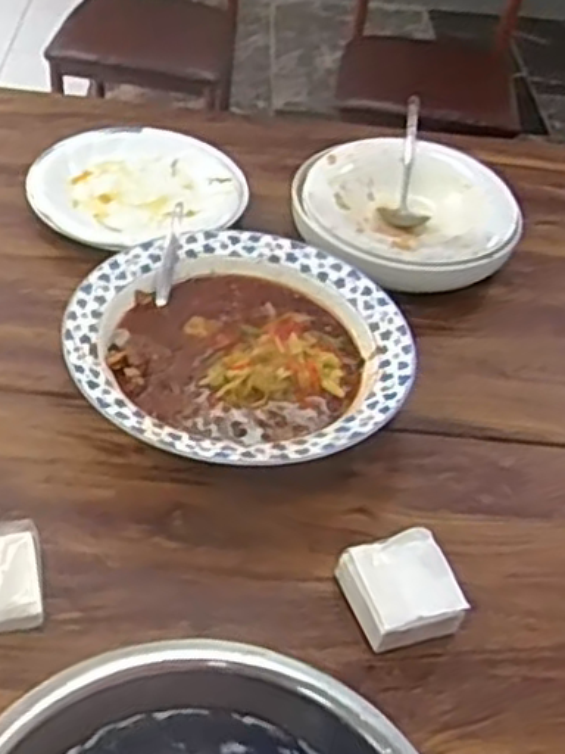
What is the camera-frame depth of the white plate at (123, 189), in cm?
129.6
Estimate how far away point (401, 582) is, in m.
0.845
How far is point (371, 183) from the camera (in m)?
1.231
